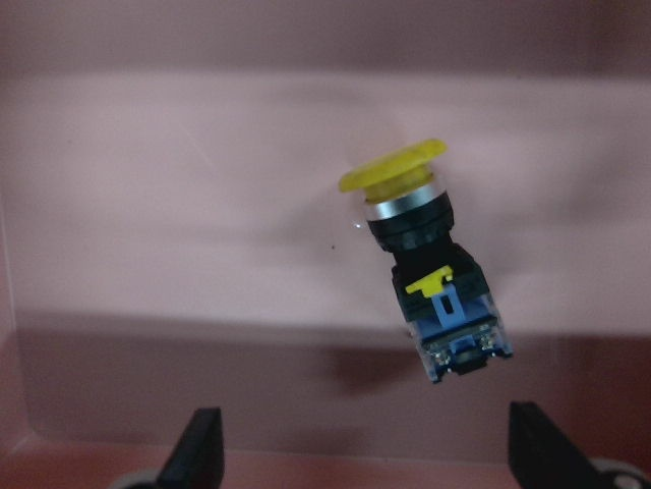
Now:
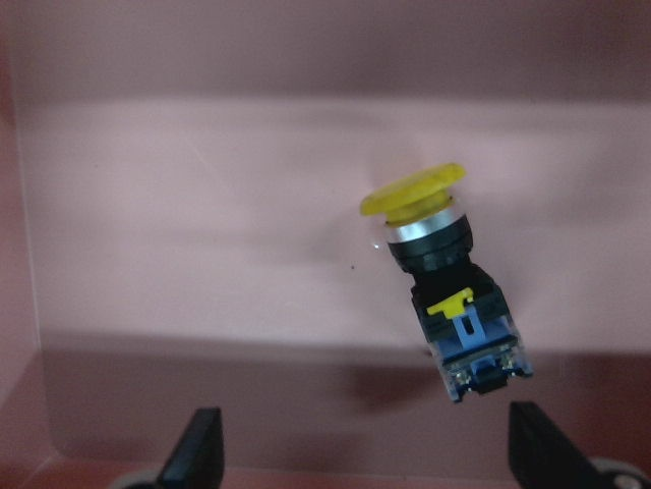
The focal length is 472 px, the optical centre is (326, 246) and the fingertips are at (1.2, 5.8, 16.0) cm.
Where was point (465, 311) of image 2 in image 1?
[444, 289]
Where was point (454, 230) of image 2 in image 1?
[434, 207]
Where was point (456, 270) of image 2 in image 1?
[435, 248]
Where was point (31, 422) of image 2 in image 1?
[6, 402]
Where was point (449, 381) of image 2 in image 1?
[428, 361]
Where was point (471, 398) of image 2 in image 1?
[450, 379]
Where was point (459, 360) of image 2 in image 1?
[438, 339]
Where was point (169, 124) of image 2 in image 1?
[152, 100]
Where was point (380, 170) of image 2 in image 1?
[361, 148]
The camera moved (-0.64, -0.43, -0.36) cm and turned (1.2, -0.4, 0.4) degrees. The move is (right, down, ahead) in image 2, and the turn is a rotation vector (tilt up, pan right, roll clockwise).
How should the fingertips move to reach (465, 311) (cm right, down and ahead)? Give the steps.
Same point in image 1: (444, 289)
Lens distortion: small
With the camera's turn undone = (444, 289) rotated by (-1.2, 0.4, -0.4) degrees = (448, 298)
Shift in x = 448 - 465 = -17 px
Pixels from centre = 448 - 326 = 122 px
Depth = (focal length * move right - pixels from centre * move ahead) / shift = (472 * (-0.64) - 122 * (-0.36)) / (-17) = (-302.08 - (-43.92)) / (-17) = -258.16 / (-17) = 15.2 cm
Right of the camera = (x - centre x) * depth / focal length = (465 - 326) * 15.2 / 472 = 4.5 cm
Down from the camera = (y - centre y) * depth / focal length = (311 - 246) * 15.2 / 472 = 2.1 cm
From the fingertips = (right, down, depth) - fingertips = (4.5, 2.1, 15.2) - (1.2, 5.8, 16.0) = (3.3, -3.7, -0.8) cm
Between the fingers? no
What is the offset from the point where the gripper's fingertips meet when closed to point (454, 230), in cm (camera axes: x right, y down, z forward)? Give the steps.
Same point in image 1: (434, 207)
Lens distortion: small
With the camera's turn undone = (434, 207) rotated by (-1.2, 0.4, -0.4) degrees = (437, 216)
Shift in x = 437 - 454 = -17 px
Pixels from centre = 437 - 326 = 111 px
Depth = (focal length * move right - pixels from centre * move ahead) / shift = (472 * (-0.64) - 111 * (-0.36)) / (-17) = (-302.08 - (-39.96)) / (-17) = -262.12 / (-17) = 15.4 cm
Right of the camera = (x - centre x) * depth / focal length = (454 - 326) * 15.4 / 472 = 4.2 cm
Down from the camera = (y - centre y) * depth / focal length = (230 - 246) * 15.4 / 472 = -0.5 cm
From the fingertips = (right, down, depth) - fingertips = (4.2, -0.5, 15.4) - (1.2, 5.8, 16.0) = (3.0, -6.3, -0.6) cm
Between the fingers? no
